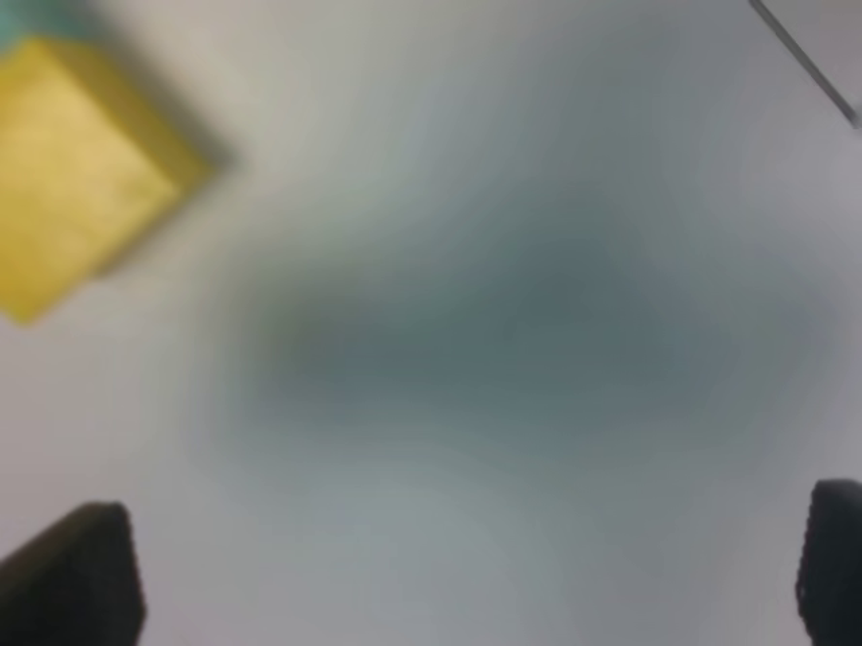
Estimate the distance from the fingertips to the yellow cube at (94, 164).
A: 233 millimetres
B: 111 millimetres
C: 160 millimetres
B
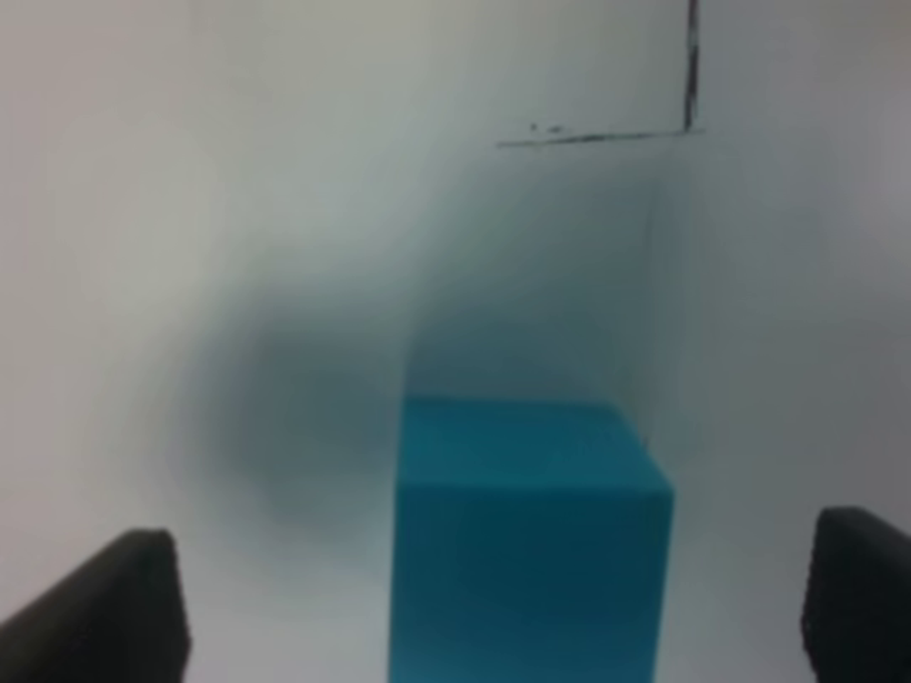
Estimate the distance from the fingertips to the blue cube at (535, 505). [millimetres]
12 millimetres
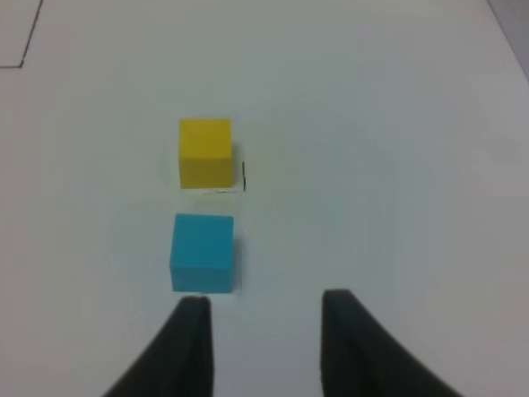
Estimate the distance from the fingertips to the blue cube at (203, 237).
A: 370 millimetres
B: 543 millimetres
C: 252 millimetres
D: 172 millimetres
C
